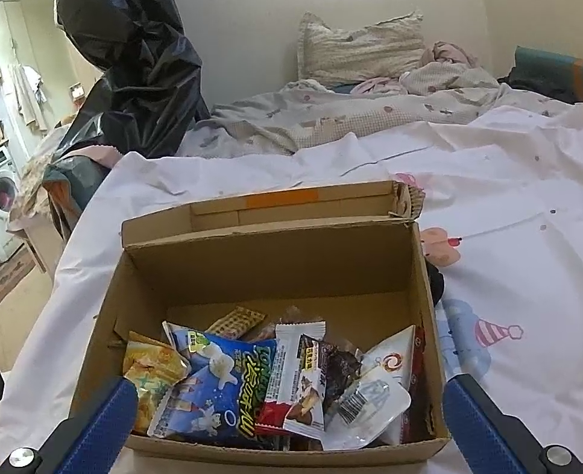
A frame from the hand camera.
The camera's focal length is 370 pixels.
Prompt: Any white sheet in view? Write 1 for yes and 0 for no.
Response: 1

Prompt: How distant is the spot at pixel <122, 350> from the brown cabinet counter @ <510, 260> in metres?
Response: brown cabinet counter not found

